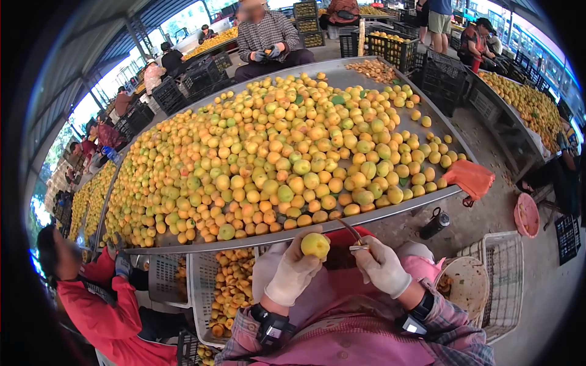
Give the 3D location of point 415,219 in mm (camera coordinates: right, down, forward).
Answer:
(561, 181, 850)

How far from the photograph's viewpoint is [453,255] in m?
0.706

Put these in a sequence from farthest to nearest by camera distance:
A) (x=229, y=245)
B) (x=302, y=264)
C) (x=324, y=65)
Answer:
(x=324, y=65)
(x=229, y=245)
(x=302, y=264)

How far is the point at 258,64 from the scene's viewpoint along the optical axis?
4.221 ft

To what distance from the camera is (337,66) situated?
1.027m

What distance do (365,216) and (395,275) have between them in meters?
0.230

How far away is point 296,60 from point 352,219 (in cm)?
121.3

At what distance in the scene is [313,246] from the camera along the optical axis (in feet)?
0.986

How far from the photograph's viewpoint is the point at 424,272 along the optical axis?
0.378 meters

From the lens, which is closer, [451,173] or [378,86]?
[451,173]

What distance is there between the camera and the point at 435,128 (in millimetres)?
692

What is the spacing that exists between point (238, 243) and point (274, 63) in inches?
55.75

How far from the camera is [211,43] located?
248.9cm

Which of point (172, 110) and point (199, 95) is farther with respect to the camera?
point (172, 110)

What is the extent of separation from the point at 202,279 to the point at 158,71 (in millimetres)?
3923

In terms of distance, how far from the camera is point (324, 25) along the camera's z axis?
2430 mm

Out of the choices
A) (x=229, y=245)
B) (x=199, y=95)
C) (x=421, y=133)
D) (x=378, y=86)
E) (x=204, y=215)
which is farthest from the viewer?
(x=199, y=95)

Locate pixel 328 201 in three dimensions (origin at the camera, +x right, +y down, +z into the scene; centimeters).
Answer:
(5.9, 4.9, 53.8)

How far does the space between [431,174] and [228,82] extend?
2035mm

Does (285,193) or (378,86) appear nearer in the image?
(285,193)

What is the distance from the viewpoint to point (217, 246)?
50.7cm

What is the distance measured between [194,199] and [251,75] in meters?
1.029

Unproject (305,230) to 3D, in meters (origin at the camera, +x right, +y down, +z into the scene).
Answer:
(-0.006, 0.084, 0.336)
